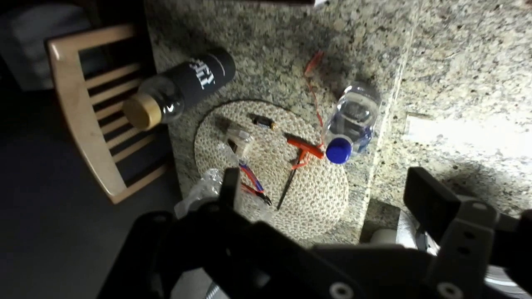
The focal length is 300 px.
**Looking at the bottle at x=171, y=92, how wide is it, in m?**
about 0.066 m

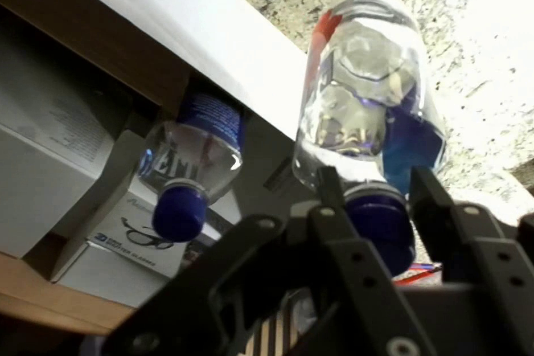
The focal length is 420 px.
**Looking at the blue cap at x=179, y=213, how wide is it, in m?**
about 0.030 m

